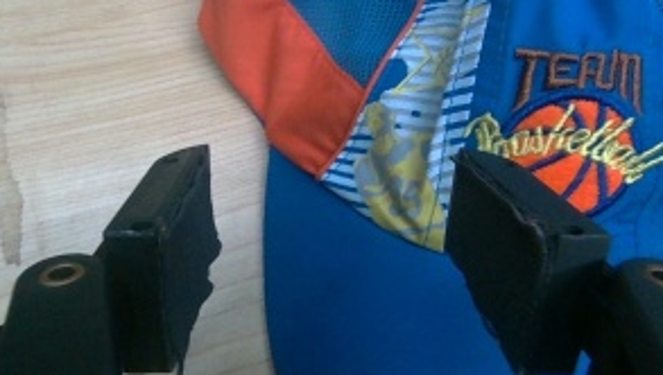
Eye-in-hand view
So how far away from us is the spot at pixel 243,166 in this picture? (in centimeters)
~17.8 centimeters
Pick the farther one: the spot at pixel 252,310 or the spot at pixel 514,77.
the spot at pixel 252,310
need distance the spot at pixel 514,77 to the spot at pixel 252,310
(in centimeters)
~10.2 centimeters
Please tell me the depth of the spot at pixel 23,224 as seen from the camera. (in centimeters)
~15.8 centimeters
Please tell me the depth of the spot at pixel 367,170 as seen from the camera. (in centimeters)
~14.5 centimeters
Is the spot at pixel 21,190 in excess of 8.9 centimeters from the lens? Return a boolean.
true
